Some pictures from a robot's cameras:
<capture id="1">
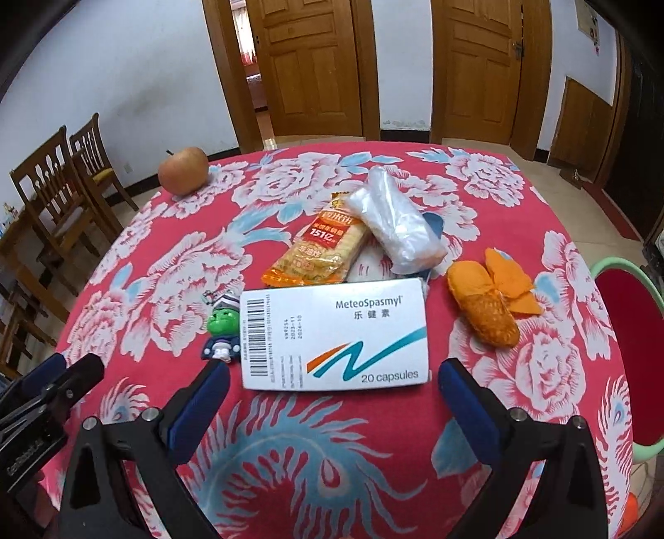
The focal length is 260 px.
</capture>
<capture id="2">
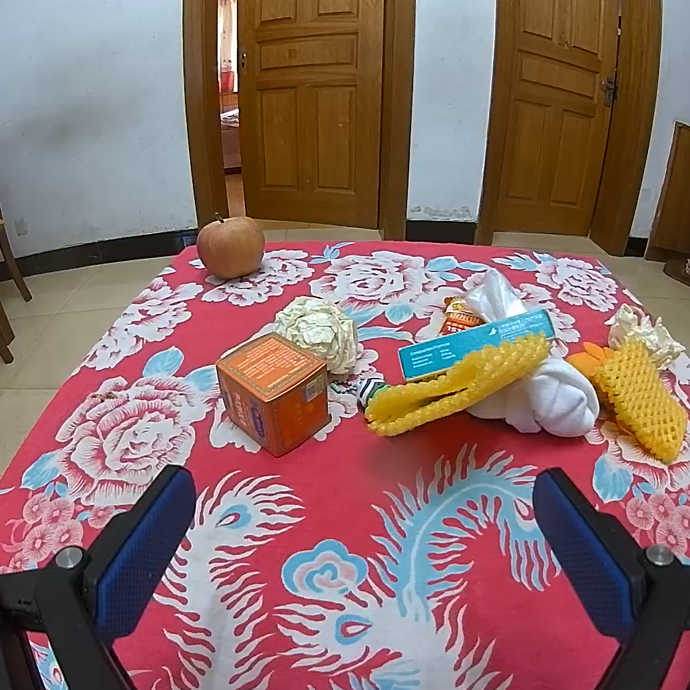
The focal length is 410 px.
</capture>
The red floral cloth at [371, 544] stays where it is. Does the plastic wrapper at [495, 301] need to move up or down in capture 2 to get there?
down
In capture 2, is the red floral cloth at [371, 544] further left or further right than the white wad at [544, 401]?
left
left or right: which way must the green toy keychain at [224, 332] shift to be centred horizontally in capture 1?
right
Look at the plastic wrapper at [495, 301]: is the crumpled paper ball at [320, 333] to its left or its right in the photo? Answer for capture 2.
left
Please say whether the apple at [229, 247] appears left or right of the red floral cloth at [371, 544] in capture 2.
left
